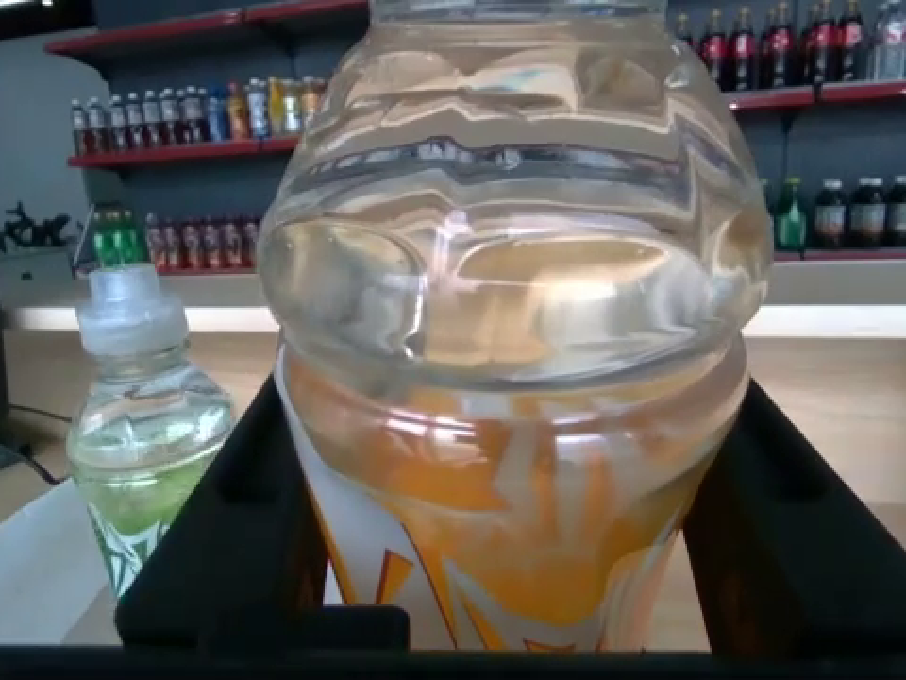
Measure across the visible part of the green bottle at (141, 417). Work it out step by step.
Physical span ≈ 6.5 cm
Edge pixels: (66, 444), (223, 389)
Span in pixels = √((223 − 66)² + (444 − 389)²) = 166 px
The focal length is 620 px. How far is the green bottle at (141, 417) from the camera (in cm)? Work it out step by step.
Depth = focal length × physical span ÷ span in pixels = 620 × 6.5 ÷ 166 = 24.3 cm
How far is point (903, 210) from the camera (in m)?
1.549
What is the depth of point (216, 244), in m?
1.983
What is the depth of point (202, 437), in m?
0.249
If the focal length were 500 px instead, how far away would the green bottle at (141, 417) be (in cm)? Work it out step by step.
Depth = focal length × physical span ÷ span in pixels = 500 × 6.5 ÷ 166 = 19.6 cm
